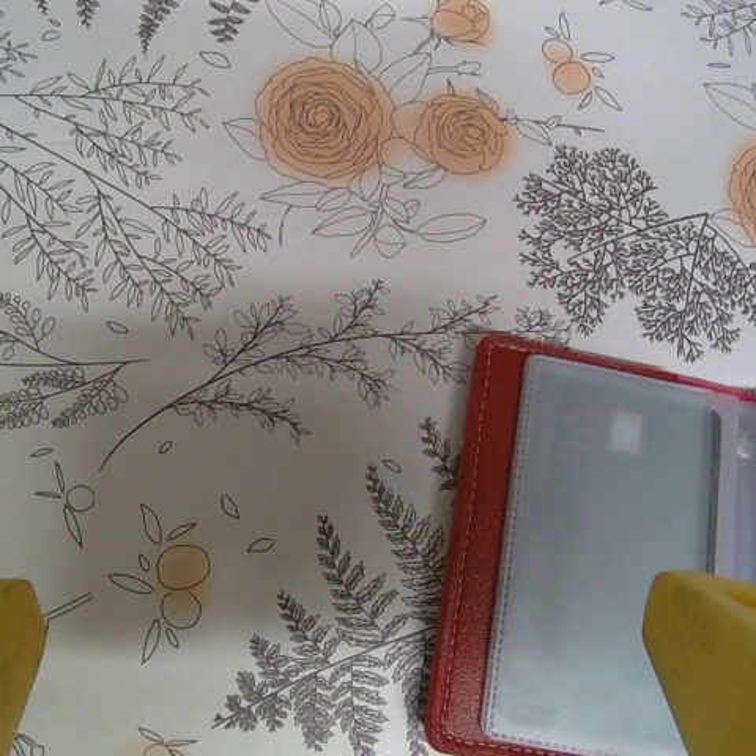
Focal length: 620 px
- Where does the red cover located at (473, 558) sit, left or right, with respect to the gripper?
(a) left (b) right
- b
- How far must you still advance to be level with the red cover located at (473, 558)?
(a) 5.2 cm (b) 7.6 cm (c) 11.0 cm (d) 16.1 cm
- a
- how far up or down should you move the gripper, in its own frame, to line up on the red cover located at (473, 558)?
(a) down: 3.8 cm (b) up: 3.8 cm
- a
